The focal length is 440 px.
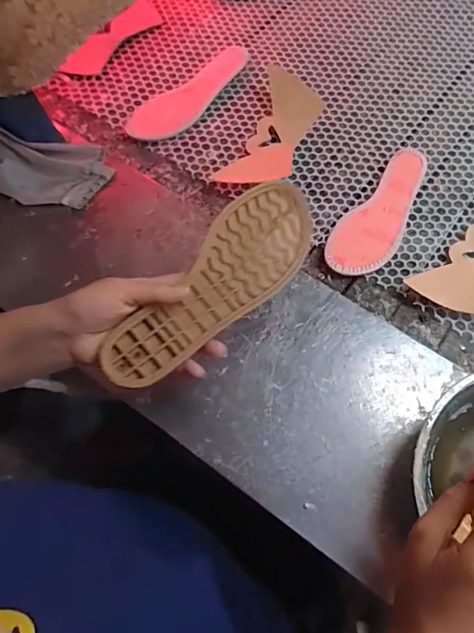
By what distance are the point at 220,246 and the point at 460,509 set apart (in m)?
0.293

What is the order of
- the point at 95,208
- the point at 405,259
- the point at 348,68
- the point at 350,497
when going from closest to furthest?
the point at 350,497 < the point at 405,259 < the point at 95,208 < the point at 348,68

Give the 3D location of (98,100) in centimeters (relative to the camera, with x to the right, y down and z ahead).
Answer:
(-19.7, -32.0, 71.5)

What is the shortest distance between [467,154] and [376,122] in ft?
0.466

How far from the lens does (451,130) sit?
2.070 ft

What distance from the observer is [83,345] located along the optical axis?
389 millimetres

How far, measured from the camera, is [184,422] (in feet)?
1.519

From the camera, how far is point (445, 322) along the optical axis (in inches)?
19.74

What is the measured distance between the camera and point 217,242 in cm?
42.3

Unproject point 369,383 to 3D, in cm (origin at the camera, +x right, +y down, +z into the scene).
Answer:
(14.4, 7.3, 45.5)

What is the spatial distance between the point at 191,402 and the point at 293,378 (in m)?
0.109

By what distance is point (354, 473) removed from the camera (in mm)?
419

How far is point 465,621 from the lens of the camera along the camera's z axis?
235 mm

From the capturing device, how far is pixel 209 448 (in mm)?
447

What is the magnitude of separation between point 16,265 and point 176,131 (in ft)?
0.942

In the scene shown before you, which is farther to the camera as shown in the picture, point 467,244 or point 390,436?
point 467,244

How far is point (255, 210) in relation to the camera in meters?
0.430

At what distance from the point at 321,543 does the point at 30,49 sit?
1.922 ft

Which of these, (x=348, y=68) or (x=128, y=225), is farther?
(x=348, y=68)

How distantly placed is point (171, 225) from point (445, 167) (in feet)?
1.283

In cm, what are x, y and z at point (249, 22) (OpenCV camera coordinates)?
(3.0, -49.3, 77.4)

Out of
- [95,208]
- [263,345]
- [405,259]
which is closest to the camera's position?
[263,345]

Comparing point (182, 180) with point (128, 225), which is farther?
point (182, 180)
